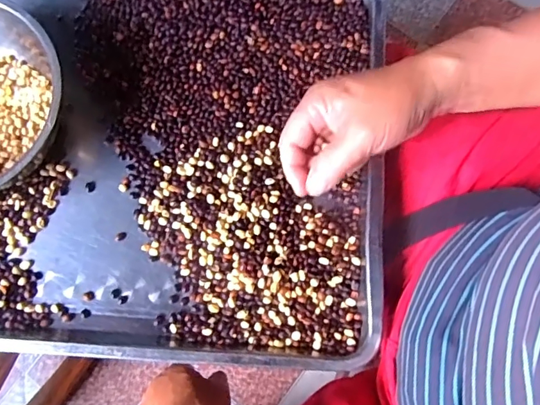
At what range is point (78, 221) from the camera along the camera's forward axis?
0.437 meters

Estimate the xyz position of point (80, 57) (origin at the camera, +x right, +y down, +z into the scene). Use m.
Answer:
(-0.193, -0.148, 0.466)

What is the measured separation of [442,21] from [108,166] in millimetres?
770

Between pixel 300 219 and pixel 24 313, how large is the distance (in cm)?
27.0

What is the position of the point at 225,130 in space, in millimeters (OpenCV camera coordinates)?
(-45, -71, 461)

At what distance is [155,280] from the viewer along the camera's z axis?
1.408ft

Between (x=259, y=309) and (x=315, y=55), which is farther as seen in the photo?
(x=315, y=55)

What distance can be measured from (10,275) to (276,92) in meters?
0.308

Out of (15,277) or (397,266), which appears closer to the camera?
(15,277)

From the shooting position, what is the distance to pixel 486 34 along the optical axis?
0.353 meters

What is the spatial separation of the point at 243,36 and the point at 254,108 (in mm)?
72

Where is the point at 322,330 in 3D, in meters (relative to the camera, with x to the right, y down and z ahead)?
(0.047, 0.116, 0.422)

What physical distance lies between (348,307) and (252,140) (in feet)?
0.601

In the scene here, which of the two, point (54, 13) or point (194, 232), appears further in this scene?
point (54, 13)

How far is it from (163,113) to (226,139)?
70 millimetres

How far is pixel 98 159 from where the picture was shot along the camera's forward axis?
17.70 inches

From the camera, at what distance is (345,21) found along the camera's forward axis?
47.6 centimetres

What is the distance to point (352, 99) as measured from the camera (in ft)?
1.147

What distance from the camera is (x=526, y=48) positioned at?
350mm

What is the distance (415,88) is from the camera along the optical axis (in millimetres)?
349

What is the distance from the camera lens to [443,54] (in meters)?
0.350
